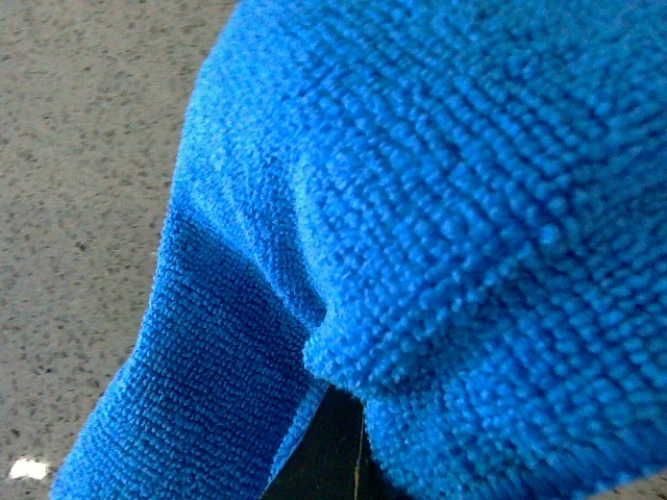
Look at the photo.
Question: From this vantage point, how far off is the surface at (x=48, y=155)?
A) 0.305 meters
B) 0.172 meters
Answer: B) 0.172 meters

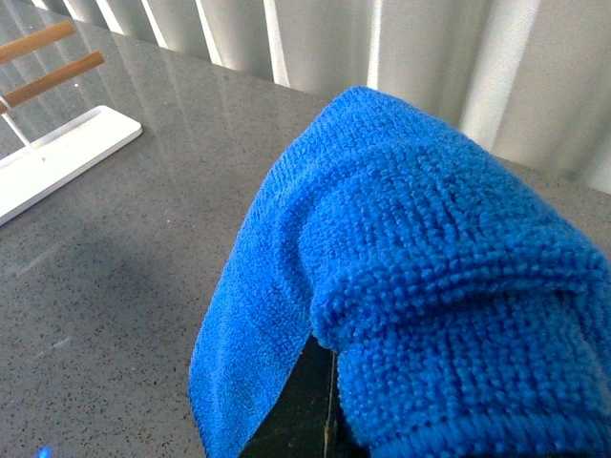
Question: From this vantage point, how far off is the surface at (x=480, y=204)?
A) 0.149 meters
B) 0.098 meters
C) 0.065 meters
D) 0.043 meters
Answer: C) 0.065 meters

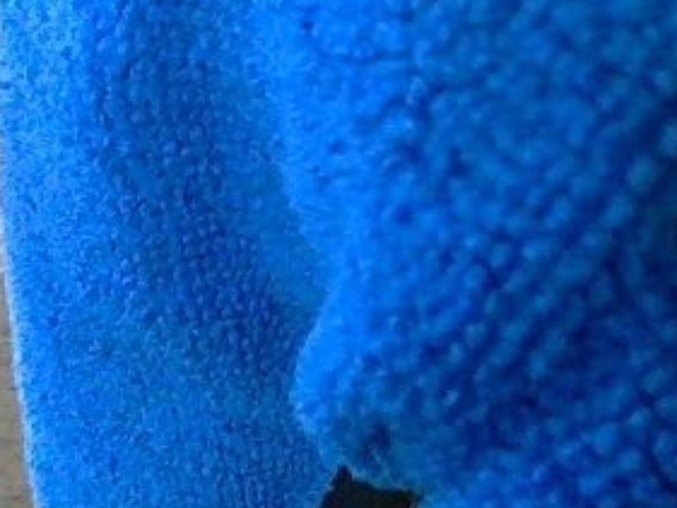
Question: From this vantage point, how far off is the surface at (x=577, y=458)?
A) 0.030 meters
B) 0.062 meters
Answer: B) 0.062 meters

